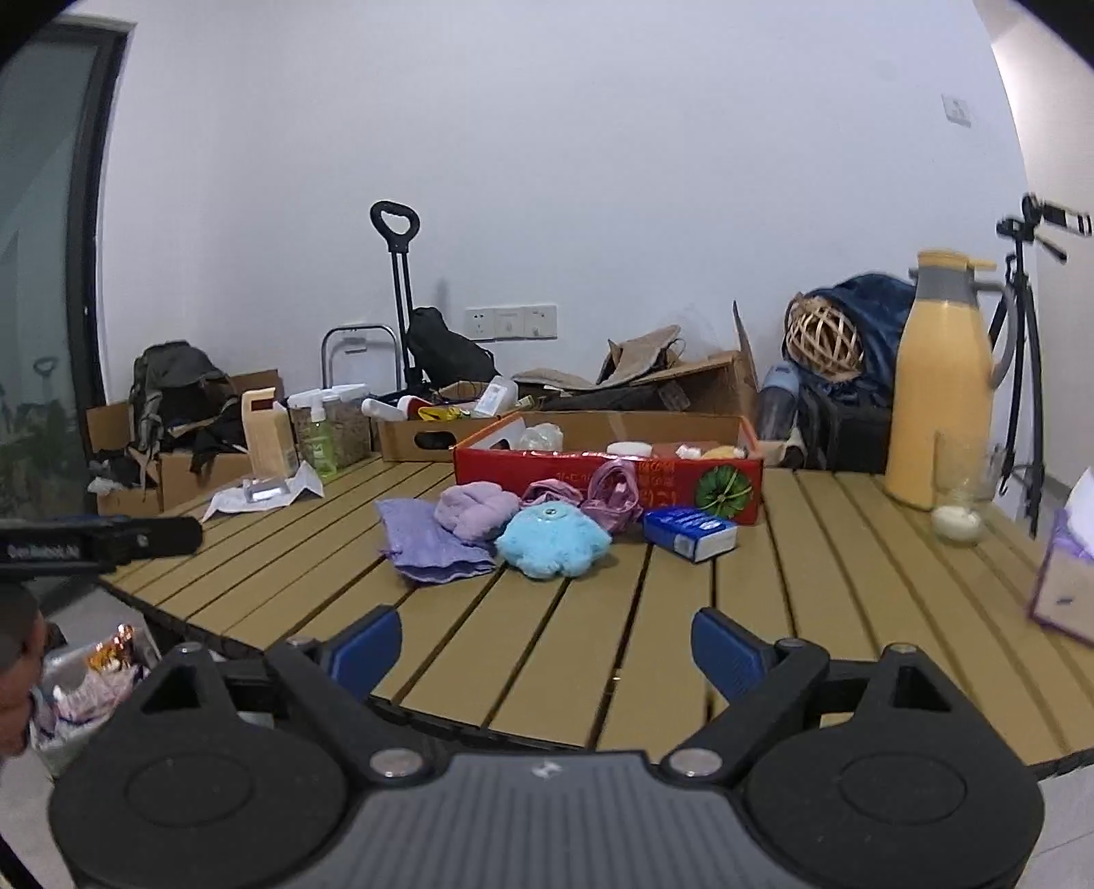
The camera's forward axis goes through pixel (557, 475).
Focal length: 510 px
### From the gripper camera's point of view, where exactly is the blue plush toy? Please answer with x, y, z in millimetres using the axes x right, y down, z forward.
(3, 36, 410)

